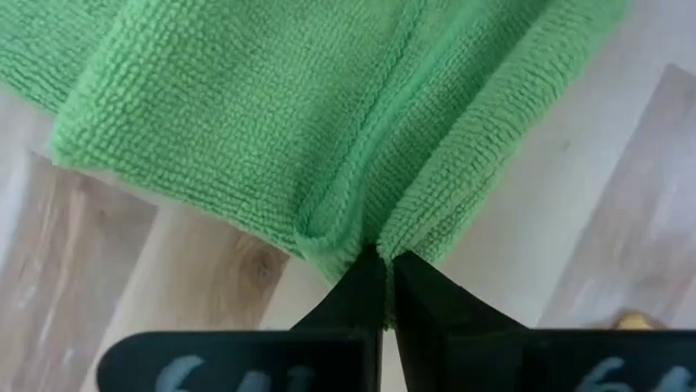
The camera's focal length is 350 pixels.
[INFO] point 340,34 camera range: 105 mm
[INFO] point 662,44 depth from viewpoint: 121 mm
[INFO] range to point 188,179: 102 mm
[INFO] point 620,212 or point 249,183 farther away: point 620,212
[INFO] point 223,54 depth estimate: 99 mm
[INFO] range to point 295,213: 109 mm
